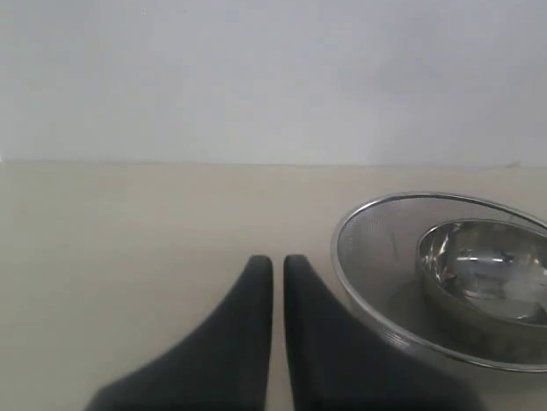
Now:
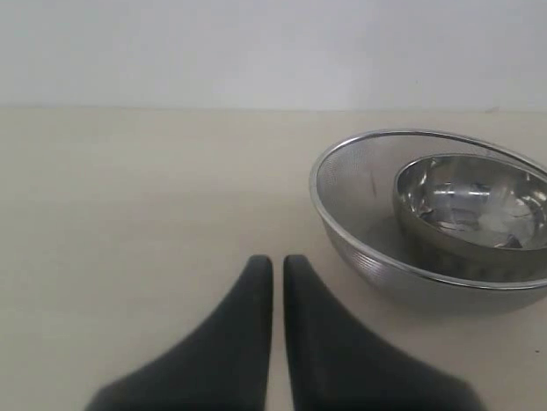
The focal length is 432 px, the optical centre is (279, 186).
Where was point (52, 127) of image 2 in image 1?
[87, 185]
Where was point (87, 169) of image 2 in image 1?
[118, 228]
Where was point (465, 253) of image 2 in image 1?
[489, 328]
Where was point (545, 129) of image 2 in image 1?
out of view
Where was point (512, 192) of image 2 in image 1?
[536, 260]
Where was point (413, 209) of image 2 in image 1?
[437, 275]
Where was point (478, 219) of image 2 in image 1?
[503, 287]
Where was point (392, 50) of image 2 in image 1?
[412, 110]
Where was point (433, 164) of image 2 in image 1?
[455, 229]
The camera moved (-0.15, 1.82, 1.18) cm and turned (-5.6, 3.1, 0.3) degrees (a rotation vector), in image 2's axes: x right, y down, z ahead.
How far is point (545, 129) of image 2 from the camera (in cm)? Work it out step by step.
Same point in image 1: out of view, so can't triangulate
Depth ≈ 57.6 cm
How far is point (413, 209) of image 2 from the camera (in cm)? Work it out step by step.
Same point in image 1: (437, 275)
Lens distortion: small
Corrected for the turn = (437, 275) rotated by (5.6, -3.1, -0.3) degrees = (409, 230)
Disparity in y = 230 − 209 = 21 px
Pixels from centre = 230 − 186 = 44 px
Depth = (focal length × move down − pixels from centre × move ahead) / disparity = (432 × 1.82 − 44 × 1.18) / 21 = (786.24 − 51.92) / 21 = 734.32 / 21 = 35.0 cm
